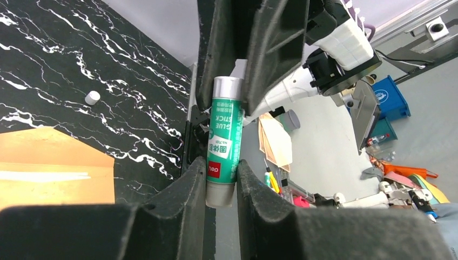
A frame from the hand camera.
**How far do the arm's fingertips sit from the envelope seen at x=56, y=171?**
335 millimetres

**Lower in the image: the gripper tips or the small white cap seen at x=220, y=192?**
the small white cap seen at x=220, y=192

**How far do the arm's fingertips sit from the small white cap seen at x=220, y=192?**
23 millimetres

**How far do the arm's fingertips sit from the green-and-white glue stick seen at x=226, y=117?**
33 millimetres

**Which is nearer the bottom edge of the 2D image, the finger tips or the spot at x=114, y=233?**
the spot at x=114, y=233

